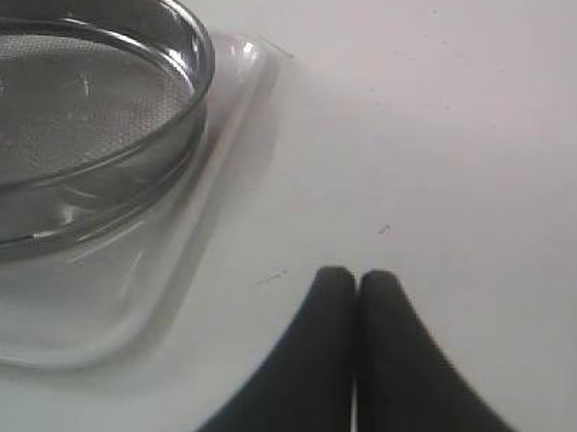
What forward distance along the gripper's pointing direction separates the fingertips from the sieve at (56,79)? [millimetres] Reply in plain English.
Approx. 299 millimeters.
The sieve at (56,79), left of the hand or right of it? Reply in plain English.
Pretty sure it's left.
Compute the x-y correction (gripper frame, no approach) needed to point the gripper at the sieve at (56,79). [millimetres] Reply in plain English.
It's 172 millimeters to the left and 41 millimeters down.
